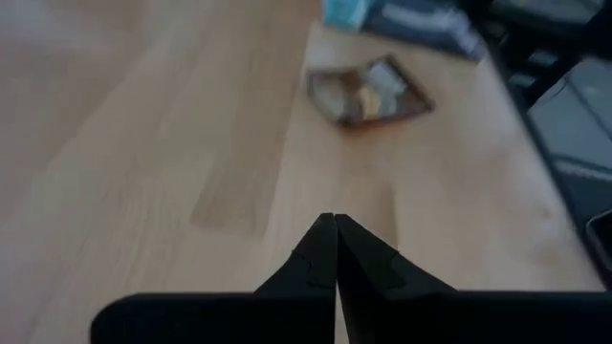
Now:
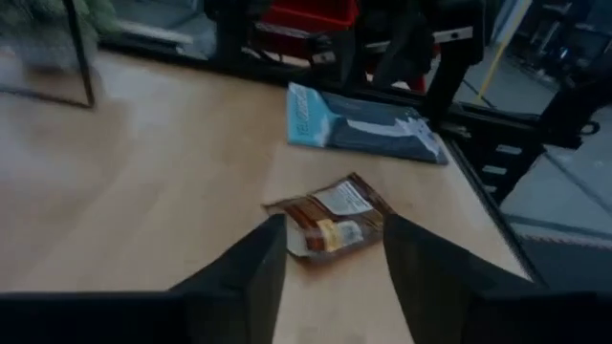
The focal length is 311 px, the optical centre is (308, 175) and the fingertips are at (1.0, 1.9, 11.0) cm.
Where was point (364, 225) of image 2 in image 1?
[399, 102]
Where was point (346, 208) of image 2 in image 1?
[382, 86]
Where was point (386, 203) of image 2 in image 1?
[419, 87]
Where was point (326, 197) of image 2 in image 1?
[363, 73]
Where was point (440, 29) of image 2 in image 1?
out of view
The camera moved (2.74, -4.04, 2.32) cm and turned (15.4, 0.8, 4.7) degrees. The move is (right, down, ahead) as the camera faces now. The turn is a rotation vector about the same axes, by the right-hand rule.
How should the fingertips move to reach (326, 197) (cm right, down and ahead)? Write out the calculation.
Same point in image 1: (363, 73)
Lens distortion: small
Without the rotation = (363, 73) rotated by (-15.4, -0.8, -4.7) degrees = (351, 156)
Shift in y = 156 − 197 = -41 px
Pixels from centre = 156 − 175 = -19 px
Depth = (focal length × move down − pixels from centre × move ahead) ÷ shift = (311 × (-4.04) − (-19) × 2.32) ÷ (-41) = (-1256.44 − (-44.08)) ÷ (-41) = -1212.36 ÷ (-41) = 29.6 cm
Right of the camera = (x − centre x) × depth ÷ focal length = (326 − 308) × 29.6 ÷ 311 = 1.7 cm
Down from the camera = (y − centre y) × depth ÷ focal length = (197 − 175) × 29.6 ÷ 311 = 2.1 cm
Offset = (right, down, depth) − fingertips = (1.7, 2.1, 29.6) − (1.0, 1.9, 11.0) = (0.7, 0.2, 18.6) cm
Would closing now pinch that exact spot? no
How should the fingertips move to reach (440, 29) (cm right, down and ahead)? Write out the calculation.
Same point in image 1: out of view, so can't triangulate
Estimated depth ≈ 29.4 cm
Right of the camera ≈ 12.6 cm
Down from the camera ≈ -14.0 cm
Offset = (right, down, depth) − fingertips = (12.6, -14.0, 29.4) − (1.0, 1.9, 11.0) = (11.6, -15.9, 18.4) cm
Would closing now pinch that exact spot? no
